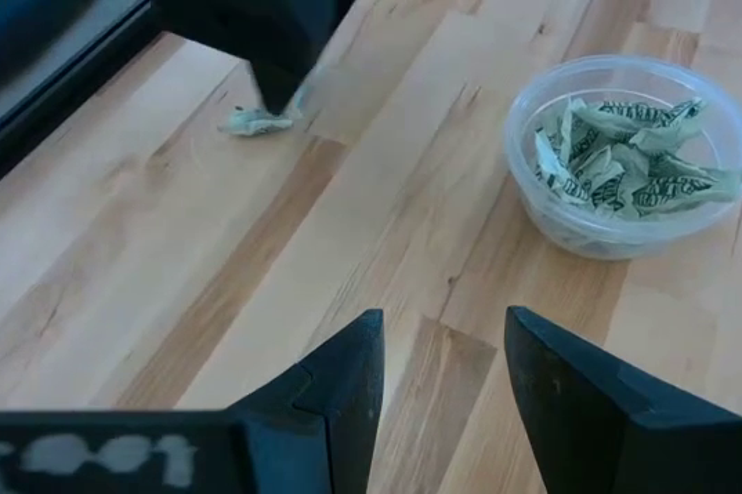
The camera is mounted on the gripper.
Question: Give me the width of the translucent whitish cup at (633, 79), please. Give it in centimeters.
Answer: Looks like 10.7 cm.

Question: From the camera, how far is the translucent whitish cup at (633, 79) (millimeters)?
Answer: 225 mm, roughly.

